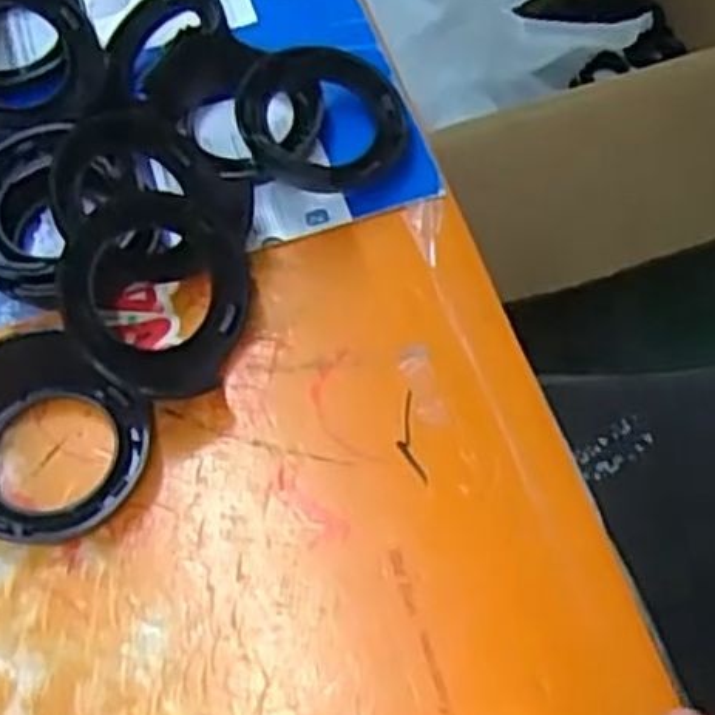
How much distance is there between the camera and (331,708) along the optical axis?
299 millimetres

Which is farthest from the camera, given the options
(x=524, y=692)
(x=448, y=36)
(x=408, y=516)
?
(x=448, y=36)

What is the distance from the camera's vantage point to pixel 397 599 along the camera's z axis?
31.4 centimetres

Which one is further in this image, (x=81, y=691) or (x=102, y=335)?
(x=102, y=335)

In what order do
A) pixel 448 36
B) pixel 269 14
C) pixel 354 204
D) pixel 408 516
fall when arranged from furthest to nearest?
pixel 448 36 > pixel 269 14 > pixel 354 204 > pixel 408 516

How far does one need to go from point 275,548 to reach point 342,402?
0.172 feet

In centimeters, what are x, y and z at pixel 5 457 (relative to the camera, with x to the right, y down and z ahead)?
(-11.3, 3.2, 34.5)

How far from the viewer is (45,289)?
346mm

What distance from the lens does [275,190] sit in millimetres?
388

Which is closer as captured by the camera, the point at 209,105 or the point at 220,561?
the point at 220,561

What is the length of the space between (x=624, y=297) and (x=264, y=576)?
1030 mm

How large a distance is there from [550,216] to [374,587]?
0.722m

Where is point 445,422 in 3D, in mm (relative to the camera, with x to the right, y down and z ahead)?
(28, 21, 341)

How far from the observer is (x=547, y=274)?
1.029 meters

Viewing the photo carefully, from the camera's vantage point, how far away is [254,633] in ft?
1.025

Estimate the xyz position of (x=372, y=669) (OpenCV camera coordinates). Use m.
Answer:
(0.004, 0.088, 0.303)

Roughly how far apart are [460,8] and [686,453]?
2.104ft

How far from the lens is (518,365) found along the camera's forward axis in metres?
0.347

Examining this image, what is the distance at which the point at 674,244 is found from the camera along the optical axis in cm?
104.0

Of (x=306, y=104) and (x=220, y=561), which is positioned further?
(x=306, y=104)

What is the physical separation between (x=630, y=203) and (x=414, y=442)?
2.362ft

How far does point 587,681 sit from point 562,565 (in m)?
0.034

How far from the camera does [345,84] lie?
0.400 meters
